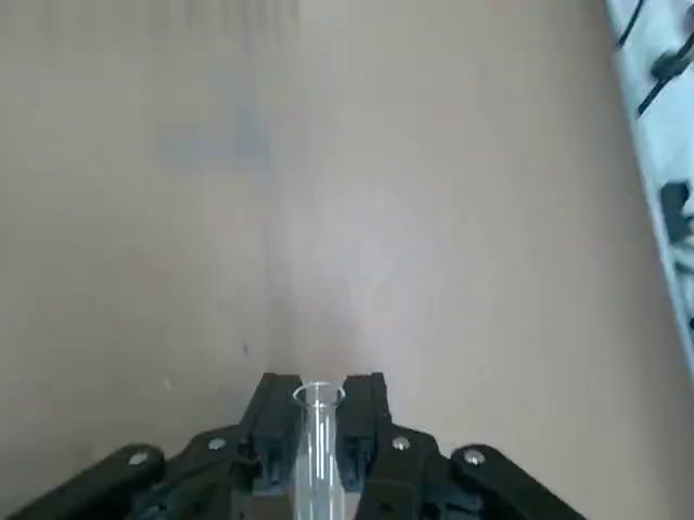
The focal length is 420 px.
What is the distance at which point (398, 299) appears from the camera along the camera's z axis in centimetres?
30.0

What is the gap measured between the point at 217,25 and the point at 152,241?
0.180 meters

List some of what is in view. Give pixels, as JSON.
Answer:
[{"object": "thin clear tube", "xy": [320, 449]}]

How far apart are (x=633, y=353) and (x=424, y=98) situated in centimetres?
24.6

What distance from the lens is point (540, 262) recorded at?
1.014 ft

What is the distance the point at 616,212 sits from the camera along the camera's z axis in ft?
1.046

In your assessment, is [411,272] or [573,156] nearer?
[411,272]

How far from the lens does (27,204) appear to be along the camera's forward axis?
0.300 meters

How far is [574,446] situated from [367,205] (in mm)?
223

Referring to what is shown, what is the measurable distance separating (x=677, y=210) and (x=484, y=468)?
333 mm

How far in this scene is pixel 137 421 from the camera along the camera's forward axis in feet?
0.914

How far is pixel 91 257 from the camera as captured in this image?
0.969ft

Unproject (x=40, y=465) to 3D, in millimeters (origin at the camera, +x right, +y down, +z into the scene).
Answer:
(-202, 131, 272)

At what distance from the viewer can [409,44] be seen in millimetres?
335

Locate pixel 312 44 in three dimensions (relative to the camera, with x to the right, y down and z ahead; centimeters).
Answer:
(-3.0, -17.4, 33.1)

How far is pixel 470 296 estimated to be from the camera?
11.90 inches

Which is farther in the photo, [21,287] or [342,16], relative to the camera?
[342,16]
